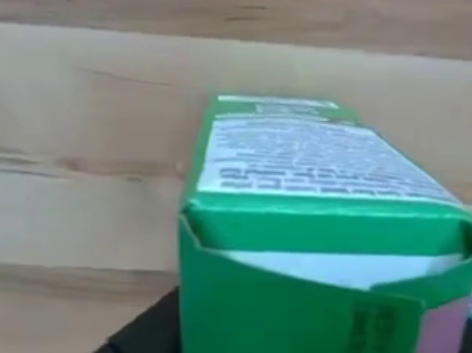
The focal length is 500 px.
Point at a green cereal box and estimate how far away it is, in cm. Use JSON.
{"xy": [325, 315], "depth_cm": 6.0}
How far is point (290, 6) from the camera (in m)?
0.166
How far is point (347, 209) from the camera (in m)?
0.062
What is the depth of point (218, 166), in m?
0.078
